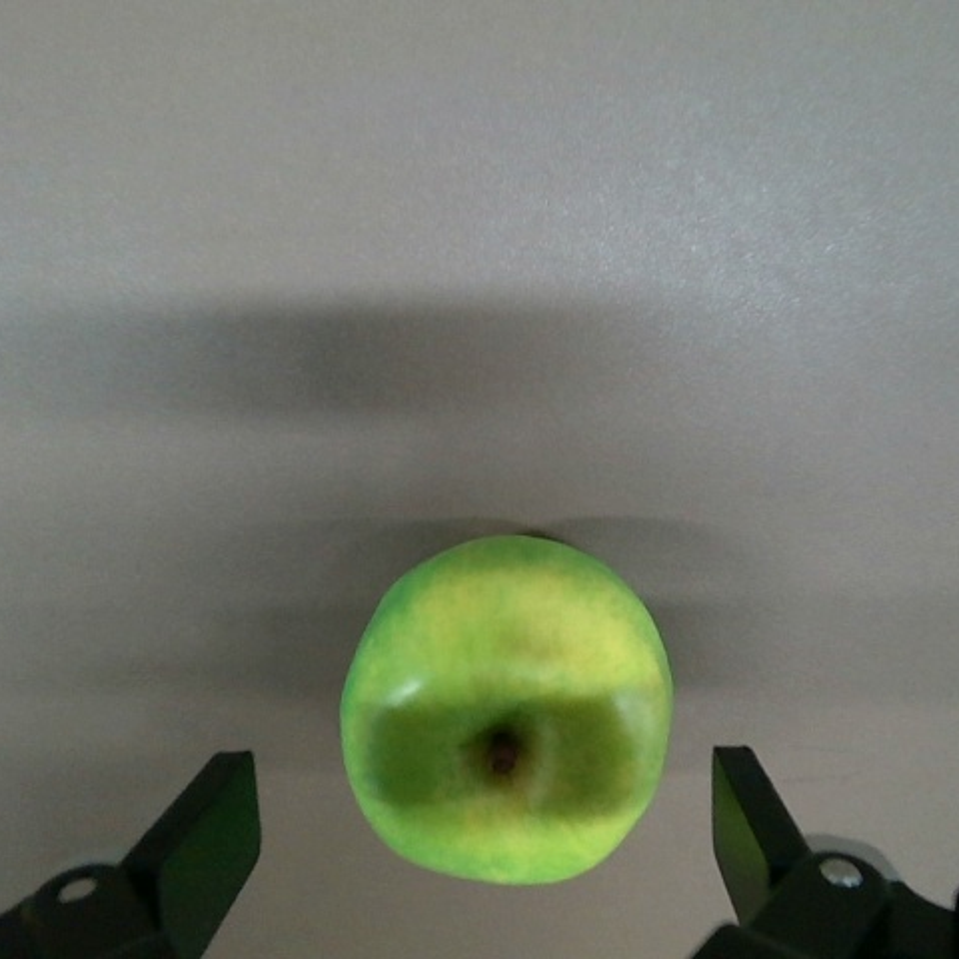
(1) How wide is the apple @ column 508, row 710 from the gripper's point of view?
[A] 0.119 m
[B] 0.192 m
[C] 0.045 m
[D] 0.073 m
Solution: [D]
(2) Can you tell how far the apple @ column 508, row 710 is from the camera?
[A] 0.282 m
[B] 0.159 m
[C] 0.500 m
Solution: [B]
